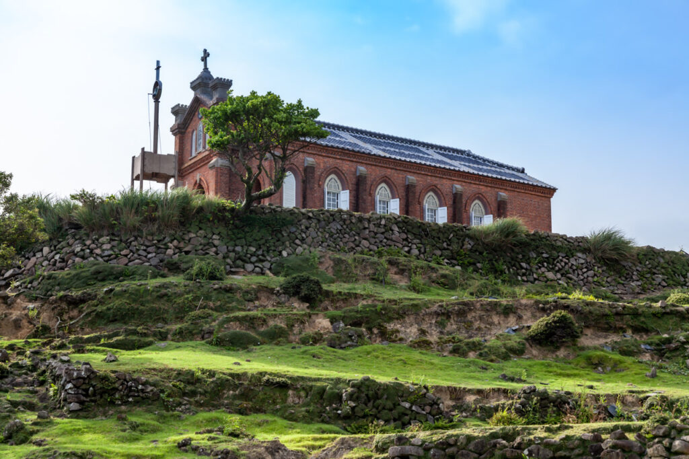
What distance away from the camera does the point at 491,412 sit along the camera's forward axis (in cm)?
1471

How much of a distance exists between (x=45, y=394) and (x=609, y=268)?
25848mm

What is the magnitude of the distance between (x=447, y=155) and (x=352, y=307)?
29.3 m

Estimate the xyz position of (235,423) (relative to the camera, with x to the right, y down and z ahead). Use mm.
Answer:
(-2055, 3671, 13492)

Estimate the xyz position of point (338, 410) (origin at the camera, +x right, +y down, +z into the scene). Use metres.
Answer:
(-0.12, 3.70, 14.54)

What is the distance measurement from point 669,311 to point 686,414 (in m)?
9.54

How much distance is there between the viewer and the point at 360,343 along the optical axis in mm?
19938

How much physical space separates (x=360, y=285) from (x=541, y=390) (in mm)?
10393

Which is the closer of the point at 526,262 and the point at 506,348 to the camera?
the point at 506,348

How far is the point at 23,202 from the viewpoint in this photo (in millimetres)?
23547

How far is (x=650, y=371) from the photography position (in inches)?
716

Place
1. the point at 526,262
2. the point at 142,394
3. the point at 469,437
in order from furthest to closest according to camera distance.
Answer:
the point at 526,262 → the point at 142,394 → the point at 469,437

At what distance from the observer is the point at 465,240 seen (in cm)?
3070

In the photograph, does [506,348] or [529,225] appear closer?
[506,348]

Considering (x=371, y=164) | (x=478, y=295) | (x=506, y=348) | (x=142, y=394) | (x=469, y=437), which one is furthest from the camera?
(x=371, y=164)

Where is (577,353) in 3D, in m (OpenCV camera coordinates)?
(6.56, 3.49, 20.08)

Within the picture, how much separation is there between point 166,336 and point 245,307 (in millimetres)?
2899

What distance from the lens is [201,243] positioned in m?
26.0

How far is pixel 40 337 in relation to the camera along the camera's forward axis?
1942 cm

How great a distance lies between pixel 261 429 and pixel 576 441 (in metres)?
5.81

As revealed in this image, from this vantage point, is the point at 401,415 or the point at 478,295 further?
the point at 478,295

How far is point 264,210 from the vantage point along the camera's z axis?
28.3 meters

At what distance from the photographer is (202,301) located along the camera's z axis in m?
21.3
